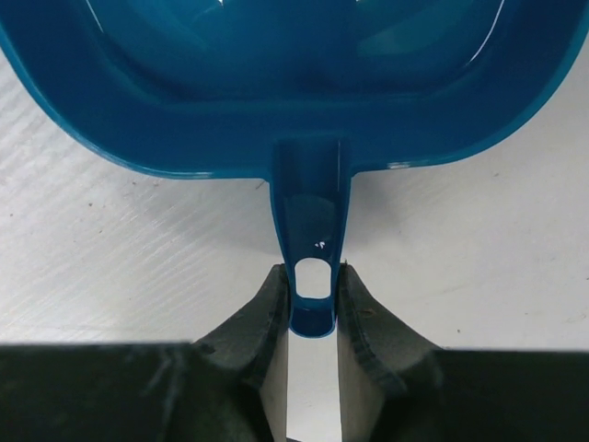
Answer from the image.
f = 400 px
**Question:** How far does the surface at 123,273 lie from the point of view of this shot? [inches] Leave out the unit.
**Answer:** 6.4

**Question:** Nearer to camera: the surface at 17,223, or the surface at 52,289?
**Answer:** surface at 17,223

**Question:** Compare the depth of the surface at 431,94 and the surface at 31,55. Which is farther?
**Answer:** surface at 431,94

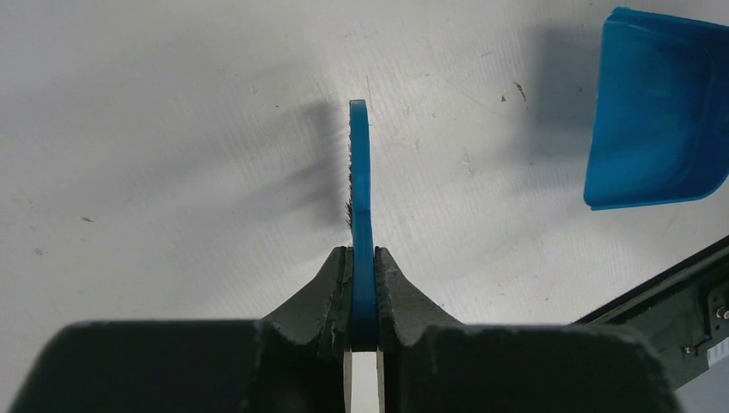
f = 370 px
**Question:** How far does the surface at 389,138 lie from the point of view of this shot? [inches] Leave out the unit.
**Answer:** 10.7

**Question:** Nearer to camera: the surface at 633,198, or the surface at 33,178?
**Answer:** surface at 33,178

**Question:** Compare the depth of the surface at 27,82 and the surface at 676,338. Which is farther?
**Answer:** surface at 676,338

